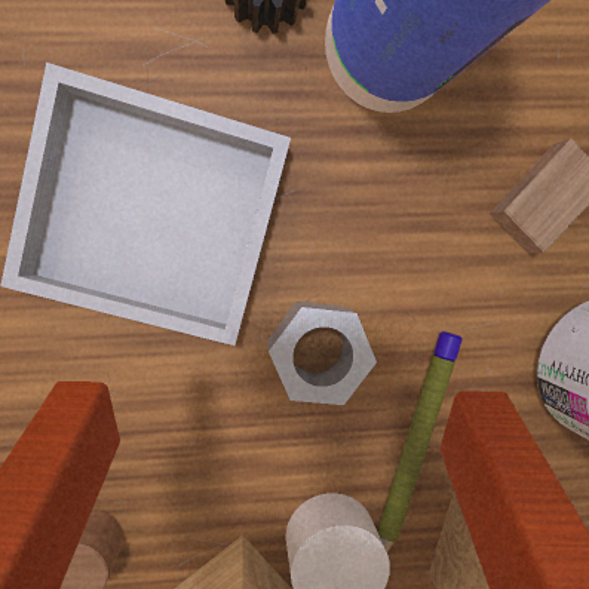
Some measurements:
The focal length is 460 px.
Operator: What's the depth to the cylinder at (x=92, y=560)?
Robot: 17.9 centimeters.
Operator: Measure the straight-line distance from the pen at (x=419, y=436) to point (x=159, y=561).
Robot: 13.3 centimeters.
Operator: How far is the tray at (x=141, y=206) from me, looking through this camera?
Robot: 18.8 centimeters.
